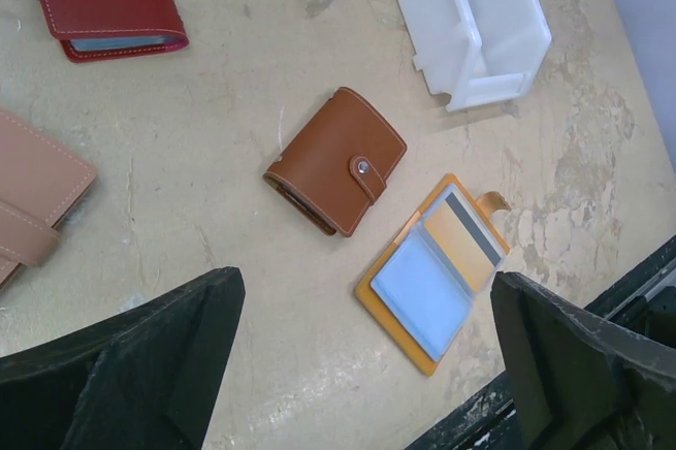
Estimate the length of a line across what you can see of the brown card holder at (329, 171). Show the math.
Physical size ~ 7.9 cm
Opposite edges: (302, 129), (379, 195)
Size in pixels = sqrt((379 - 302)**2 + (195 - 129)**2) = 101 px
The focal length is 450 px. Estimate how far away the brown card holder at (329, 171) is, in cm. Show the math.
Depth = focal length * physical size / size in pixels = 450 * 7.9 / 101 = 35.2 cm
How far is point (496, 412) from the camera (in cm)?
41.3
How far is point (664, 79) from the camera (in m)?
0.734
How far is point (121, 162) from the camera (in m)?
0.279
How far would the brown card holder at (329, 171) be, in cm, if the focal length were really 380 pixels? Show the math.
Depth = focal length * physical size / size in pixels = 380 * 7.9 / 101 = 29.7 cm
